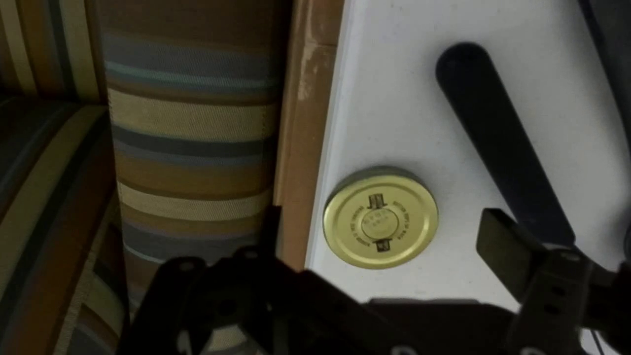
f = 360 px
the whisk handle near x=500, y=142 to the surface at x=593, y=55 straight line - 6 cm
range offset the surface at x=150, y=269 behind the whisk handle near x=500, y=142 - 12 cm
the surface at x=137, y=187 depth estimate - 27 cm
